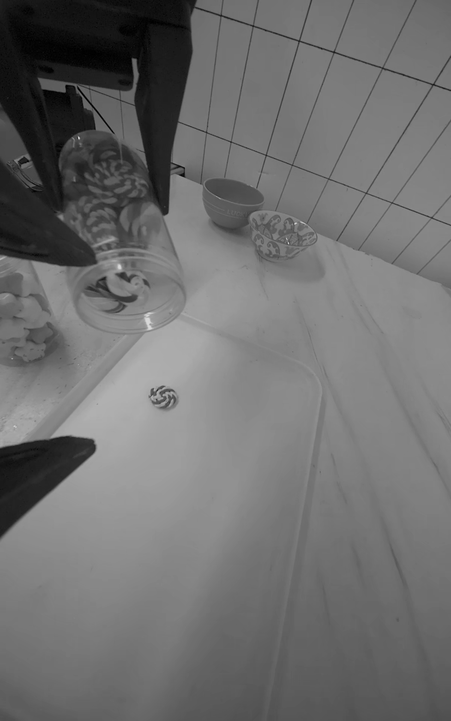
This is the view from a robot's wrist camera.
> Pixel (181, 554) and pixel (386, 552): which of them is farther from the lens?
Pixel (386, 552)
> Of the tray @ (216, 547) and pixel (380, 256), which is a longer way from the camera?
Pixel (380, 256)
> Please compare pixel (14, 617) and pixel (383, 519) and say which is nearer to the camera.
Pixel (14, 617)
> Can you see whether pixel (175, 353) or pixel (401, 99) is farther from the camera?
Pixel (401, 99)
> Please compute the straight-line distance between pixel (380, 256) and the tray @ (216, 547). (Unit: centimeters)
Around 67.7 cm
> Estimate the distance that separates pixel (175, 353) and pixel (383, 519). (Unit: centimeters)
Around 25.8 cm
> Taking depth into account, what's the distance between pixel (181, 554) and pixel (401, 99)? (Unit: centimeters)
Around 71.8 cm
